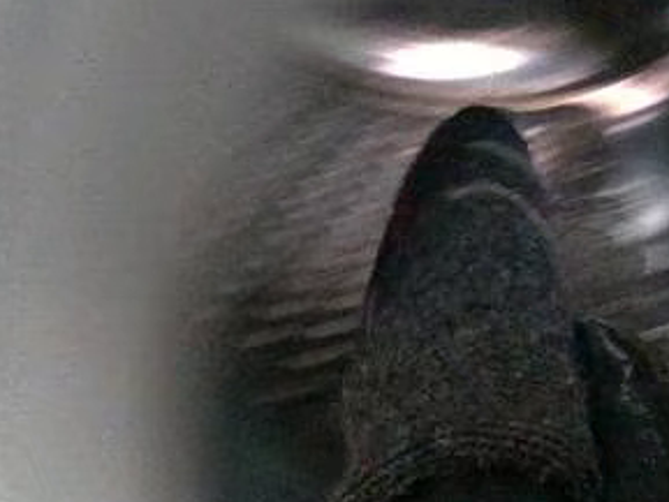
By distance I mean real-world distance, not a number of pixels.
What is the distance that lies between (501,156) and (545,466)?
0.039 m

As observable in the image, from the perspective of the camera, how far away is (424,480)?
0.189 ft

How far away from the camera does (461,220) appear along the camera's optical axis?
0.255 ft

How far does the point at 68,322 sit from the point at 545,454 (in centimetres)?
8.6

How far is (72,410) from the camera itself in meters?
0.137

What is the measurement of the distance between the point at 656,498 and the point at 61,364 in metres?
0.094

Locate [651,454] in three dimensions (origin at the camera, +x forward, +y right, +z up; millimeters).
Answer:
(58, 20, -13)

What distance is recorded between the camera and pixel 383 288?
0.076 m

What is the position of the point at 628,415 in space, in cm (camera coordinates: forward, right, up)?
(6.2, 2.0, -1.1)

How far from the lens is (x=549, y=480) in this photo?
5.8cm

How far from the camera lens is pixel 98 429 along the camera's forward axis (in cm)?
14.0

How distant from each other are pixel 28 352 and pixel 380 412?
78mm

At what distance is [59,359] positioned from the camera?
13.2cm

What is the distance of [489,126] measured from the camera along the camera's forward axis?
0.327 ft

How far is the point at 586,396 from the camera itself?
6.5 cm

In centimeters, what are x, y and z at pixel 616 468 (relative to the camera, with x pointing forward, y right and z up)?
(5.9, 1.8, -1.4)
